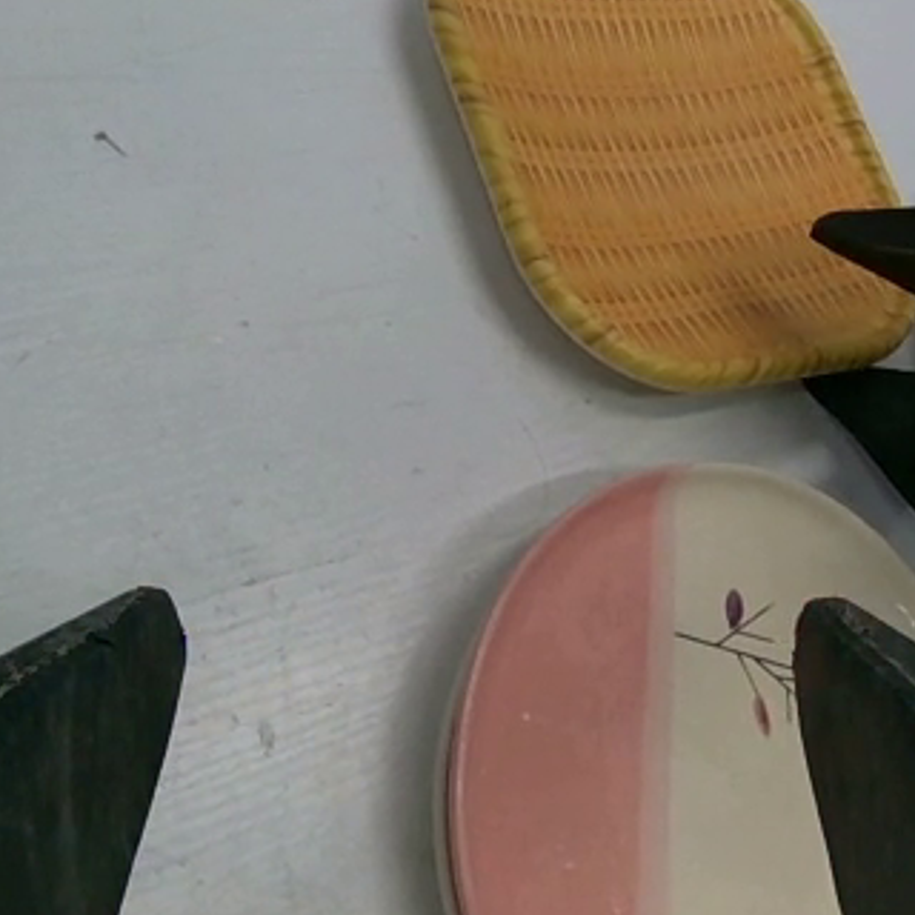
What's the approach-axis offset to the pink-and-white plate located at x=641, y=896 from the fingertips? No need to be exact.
3 centimetres
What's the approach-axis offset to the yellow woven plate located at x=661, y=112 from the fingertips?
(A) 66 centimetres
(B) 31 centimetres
B
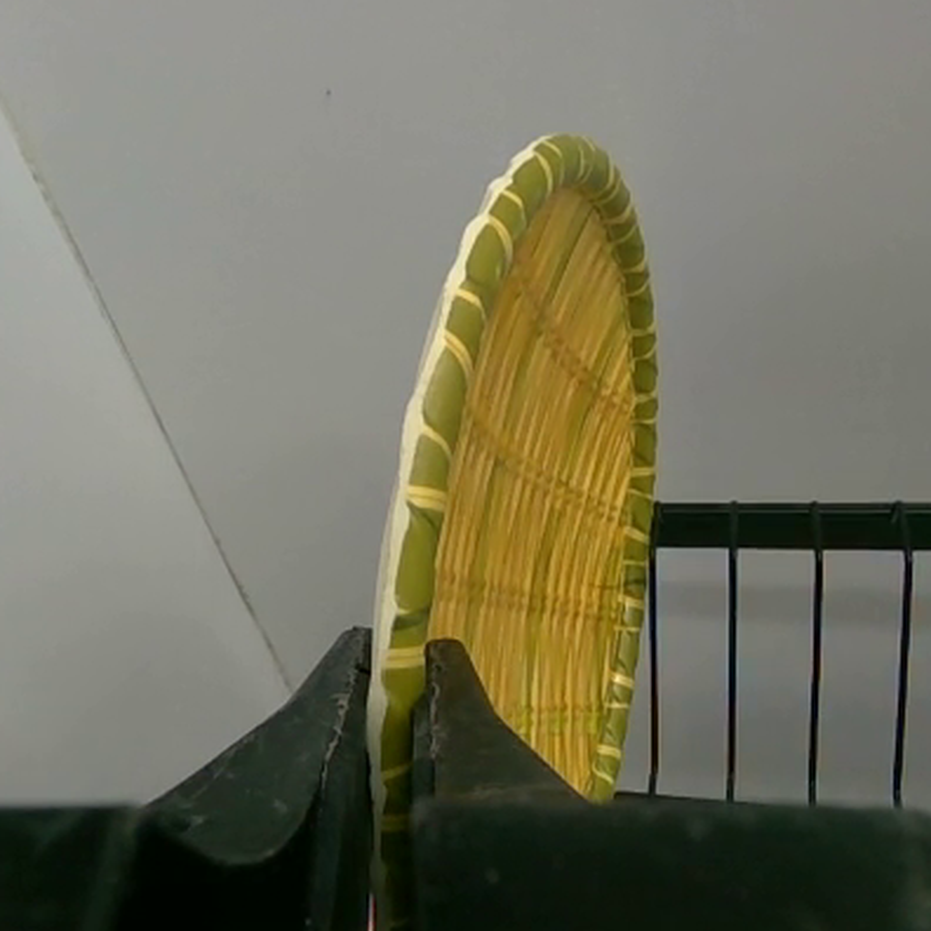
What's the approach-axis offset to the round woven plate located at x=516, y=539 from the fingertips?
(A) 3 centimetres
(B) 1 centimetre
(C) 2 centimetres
A
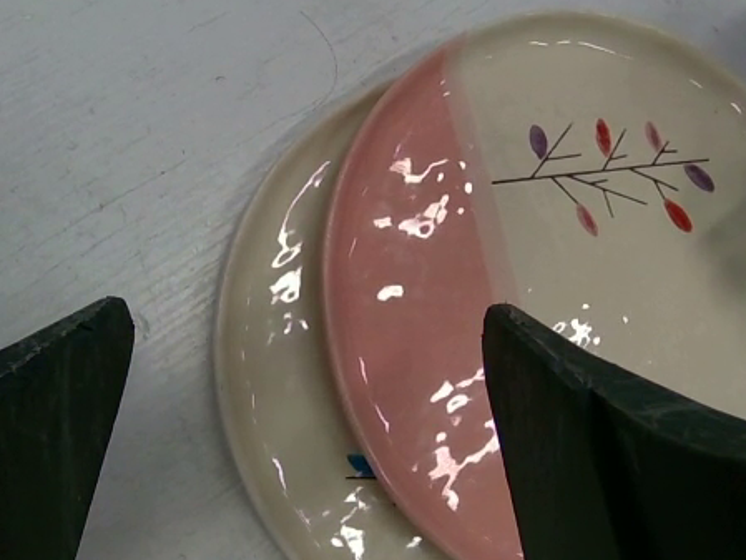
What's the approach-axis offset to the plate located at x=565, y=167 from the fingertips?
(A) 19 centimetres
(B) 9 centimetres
B
